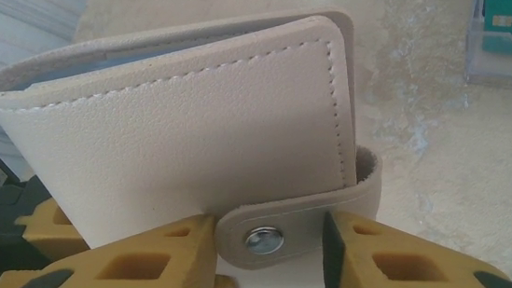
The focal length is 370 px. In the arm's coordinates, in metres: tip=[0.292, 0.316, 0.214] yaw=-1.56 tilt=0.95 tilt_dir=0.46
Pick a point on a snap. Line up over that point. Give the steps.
Snap: at (265, 240)
Going straight down, the gripper lands at: (272, 229)
Error right in the picture ≈ 0.000 m
Error up in the picture ≈ -0.003 m
Picture right, in the arm's axes = (cos(yaw), sin(yaw)) = (cos(-1.56), sin(-1.56)) = (0.011, -1.000)
Picture up, in the arm's axes = (-sin(yaw), cos(yaw)) = (1.000, 0.011)
Move = error right × picture right + error up × picture up = 0.000 × (0.011, -1.000) + (-0.003) × (1.000, 0.011) = (-0.003, 0.000) m
Target = tip + move = (0.292, 0.316) + (-0.003, 0.000) = (0.289, 0.316) m
Distance to move = √((-0.003)² + 0.000²) = 0.003 m
Already lined up (within 0.02 m)? 0.003 < 0.02, so yes
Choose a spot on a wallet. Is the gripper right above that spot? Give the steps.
Wallet: at (189, 129)
Going straight down, the gripper lands at: (272, 229)
Error right in the picture ≈ 0.001 m
Error up in the picture ≈ 0.018 m
Picture right, in the arm's axes = (cos(yaw), sin(yaw)) = (cos(-1.56), sin(-1.56)) = (0.011, -1.000)
Picture up, in the arm's axes = (-sin(yaw), cos(yaw)) = (1.000, 0.011)
Move = error right × picture right + error up × picture up = 0.001 × (0.011, -1.000) + 0.018 × (1.000, 0.011) = (0.018, -0.001) m
Target = tip + move = (0.292, 0.316) + (0.018, -0.001) = (0.310, 0.315) m
Distance to move = √(0.018² + (-0.001)²) = 0.018 m
Lined up (within 0.02 m)? 0.018 < 0.02, so yes
